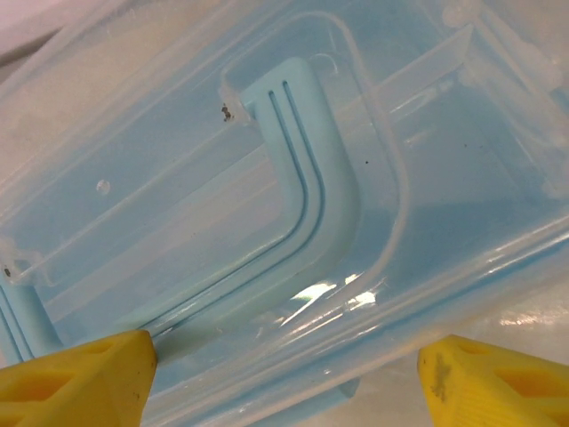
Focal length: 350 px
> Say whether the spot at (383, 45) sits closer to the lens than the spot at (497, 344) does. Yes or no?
no
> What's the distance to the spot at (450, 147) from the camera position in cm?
19.0
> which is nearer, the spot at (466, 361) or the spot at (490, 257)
spot at (466, 361)
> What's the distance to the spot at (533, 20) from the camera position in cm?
18.5
